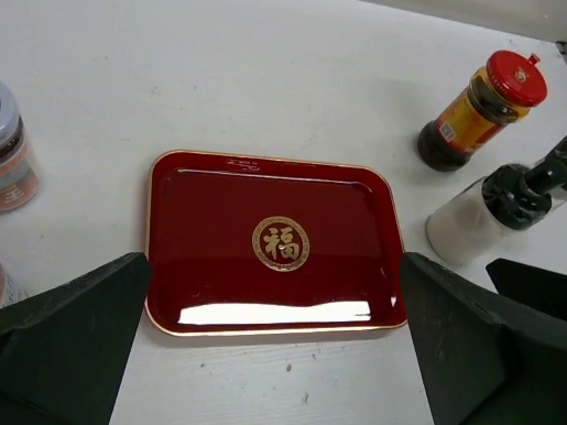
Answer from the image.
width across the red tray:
6.4 in.
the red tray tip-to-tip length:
9.4 in.
